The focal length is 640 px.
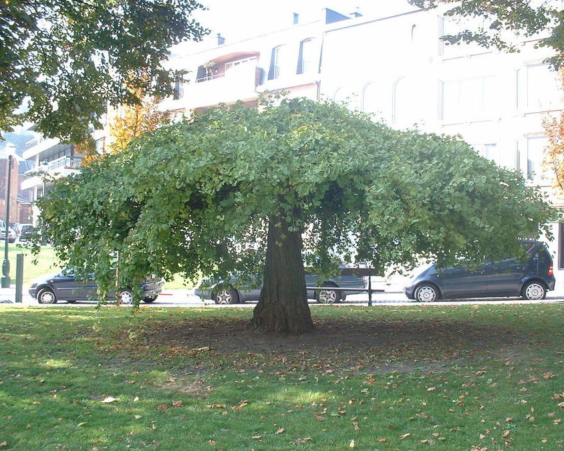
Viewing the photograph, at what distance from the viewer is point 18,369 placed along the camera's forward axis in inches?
333

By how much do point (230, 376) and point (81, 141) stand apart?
26.6 feet

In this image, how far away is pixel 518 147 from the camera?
29094mm

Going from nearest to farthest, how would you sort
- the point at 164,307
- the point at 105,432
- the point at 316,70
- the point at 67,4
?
the point at 105,432 < the point at 67,4 < the point at 164,307 < the point at 316,70

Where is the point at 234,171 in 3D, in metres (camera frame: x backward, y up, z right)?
(-8.34, 0.71, -0.62)

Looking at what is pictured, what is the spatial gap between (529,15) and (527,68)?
19.9 metres

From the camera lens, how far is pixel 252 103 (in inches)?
1379

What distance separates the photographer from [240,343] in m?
10.1

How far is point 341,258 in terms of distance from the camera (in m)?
13.8

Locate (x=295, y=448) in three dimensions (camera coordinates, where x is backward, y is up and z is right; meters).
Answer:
(-5.44, -1.90, 0.12)

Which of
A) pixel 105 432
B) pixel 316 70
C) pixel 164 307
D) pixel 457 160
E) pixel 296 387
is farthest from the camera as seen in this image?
pixel 316 70

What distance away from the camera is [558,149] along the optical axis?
20.3 meters

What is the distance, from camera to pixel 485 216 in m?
8.72

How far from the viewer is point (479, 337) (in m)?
10.7

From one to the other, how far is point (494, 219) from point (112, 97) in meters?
8.88

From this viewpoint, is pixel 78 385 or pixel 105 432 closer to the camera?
pixel 105 432

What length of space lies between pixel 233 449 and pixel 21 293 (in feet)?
58.2

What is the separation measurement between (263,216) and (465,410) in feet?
14.3

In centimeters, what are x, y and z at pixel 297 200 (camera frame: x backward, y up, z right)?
(-916, 35, 22)

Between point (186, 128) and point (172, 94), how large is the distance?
185 inches

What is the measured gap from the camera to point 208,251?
9.70m

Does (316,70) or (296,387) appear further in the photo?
(316,70)

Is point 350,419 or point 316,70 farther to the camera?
point 316,70
